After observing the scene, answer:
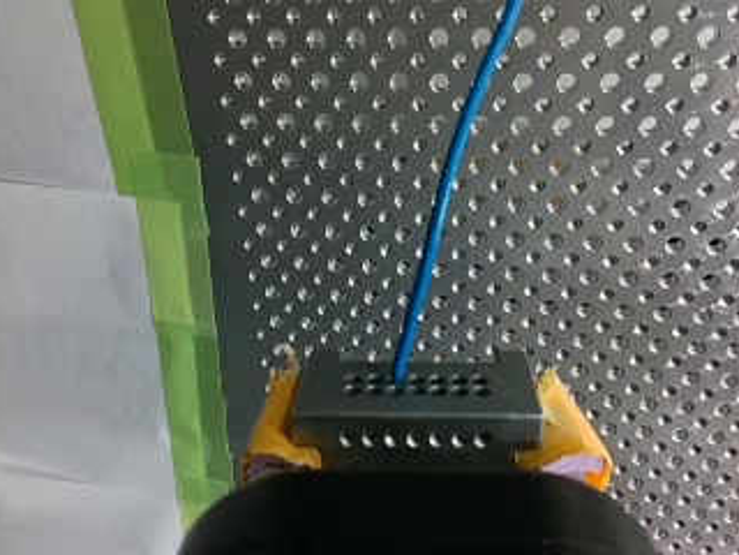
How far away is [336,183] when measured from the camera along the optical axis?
1.227 ft

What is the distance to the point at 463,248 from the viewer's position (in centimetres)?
37.6

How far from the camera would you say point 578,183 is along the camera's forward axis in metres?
0.350

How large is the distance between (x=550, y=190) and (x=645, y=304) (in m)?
0.083

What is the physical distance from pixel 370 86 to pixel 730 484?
314mm

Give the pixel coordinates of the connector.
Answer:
[416,405]

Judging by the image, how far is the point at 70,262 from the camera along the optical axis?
0.439 m

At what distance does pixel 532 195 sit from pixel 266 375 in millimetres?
202

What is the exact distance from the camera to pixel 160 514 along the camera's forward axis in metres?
0.528

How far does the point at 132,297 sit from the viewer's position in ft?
1.438

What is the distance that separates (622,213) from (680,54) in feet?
0.257

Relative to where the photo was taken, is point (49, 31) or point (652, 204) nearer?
point (652, 204)

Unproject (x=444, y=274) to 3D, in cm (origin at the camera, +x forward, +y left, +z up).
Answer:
(38.6, -4.2, 0.2)

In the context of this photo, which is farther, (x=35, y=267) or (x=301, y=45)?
(x=35, y=267)

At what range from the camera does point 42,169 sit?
0.411 meters

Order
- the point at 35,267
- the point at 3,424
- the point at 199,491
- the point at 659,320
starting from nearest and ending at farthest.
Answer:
the point at 659,320 < the point at 35,267 < the point at 199,491 < the point at 3,424

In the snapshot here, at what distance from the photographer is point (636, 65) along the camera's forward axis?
0.319 meters

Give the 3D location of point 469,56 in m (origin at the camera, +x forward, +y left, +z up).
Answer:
(0.331, -0.048, 0.104)
